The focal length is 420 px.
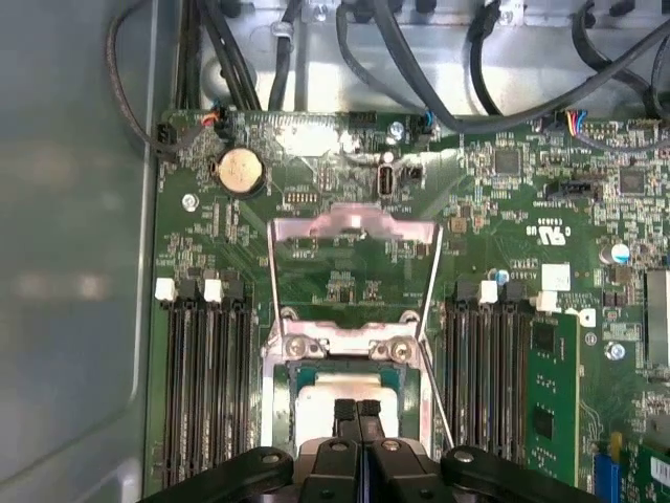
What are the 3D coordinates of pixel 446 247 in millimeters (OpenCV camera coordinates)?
(52, -4, 190)

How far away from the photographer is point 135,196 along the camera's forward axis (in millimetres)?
179

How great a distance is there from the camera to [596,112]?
204 millimetres

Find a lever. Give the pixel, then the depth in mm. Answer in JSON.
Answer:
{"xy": [437, 398], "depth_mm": 184}

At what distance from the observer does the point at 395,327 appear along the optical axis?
0.600ft

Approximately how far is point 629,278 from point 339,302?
13.1cm

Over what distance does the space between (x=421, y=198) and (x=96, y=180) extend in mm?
133

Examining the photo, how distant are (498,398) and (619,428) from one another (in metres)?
0.057

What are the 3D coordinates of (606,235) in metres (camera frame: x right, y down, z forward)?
(0.126, -0.010, 0.189)

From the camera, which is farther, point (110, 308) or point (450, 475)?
point (110, 308)

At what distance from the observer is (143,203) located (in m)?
0.185

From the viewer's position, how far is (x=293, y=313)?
0.188 m

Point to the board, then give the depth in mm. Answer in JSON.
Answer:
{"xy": [503, 241], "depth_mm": 190}

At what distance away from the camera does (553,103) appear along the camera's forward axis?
18.3cm

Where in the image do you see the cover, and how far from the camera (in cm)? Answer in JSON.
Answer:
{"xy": [351, 222], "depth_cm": 18.9}

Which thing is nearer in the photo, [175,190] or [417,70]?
[417,70]

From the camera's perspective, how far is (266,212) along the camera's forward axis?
0.627 ft

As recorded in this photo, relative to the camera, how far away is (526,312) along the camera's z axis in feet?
0.590

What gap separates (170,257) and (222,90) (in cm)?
8.9

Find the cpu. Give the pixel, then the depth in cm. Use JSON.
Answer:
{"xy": [314, 398], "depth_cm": 17.4}

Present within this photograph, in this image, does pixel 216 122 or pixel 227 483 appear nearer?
pixel 227 483
